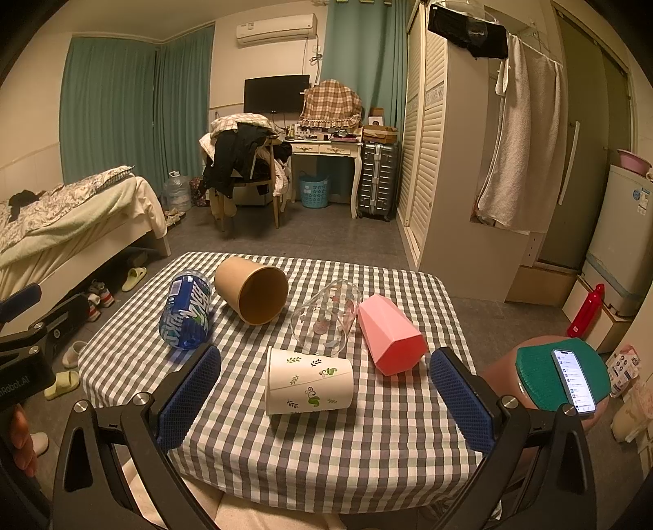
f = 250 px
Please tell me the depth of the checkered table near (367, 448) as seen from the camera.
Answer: 20.1 cm
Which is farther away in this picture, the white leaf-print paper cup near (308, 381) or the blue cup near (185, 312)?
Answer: The blue cup
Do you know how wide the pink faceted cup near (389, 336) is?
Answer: 5.8 cm
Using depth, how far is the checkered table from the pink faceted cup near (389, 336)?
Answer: 12.3 cm
